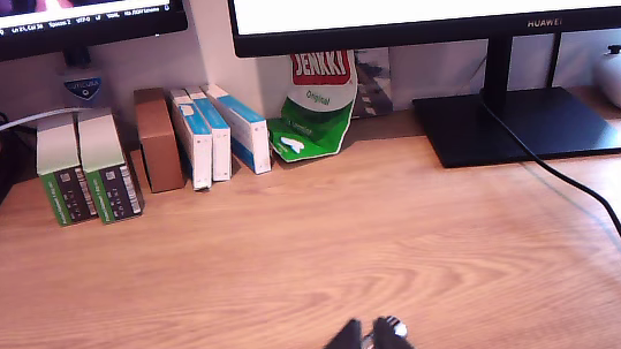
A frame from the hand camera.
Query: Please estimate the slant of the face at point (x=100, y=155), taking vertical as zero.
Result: 90 degrees.
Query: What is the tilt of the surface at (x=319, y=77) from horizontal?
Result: 87 degrees.
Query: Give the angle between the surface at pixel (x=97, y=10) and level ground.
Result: 87 degrees.
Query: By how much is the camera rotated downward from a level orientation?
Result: 26 degrees.
